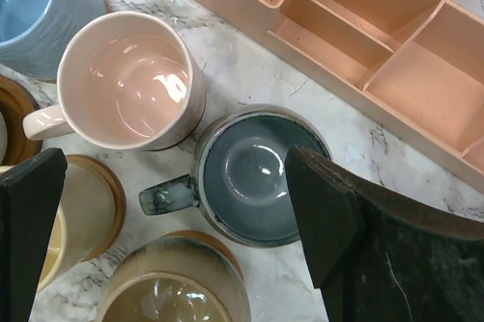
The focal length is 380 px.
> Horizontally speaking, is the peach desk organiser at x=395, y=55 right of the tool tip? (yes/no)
Yes.
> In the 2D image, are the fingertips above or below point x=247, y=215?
Above.
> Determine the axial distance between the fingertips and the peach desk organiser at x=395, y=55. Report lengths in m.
0.102 meters.
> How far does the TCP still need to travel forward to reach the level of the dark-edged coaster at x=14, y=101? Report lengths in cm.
13.7 centimeters.
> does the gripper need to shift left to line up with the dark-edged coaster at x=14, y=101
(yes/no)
Yes.
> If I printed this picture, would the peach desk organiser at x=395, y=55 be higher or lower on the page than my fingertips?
Higher.
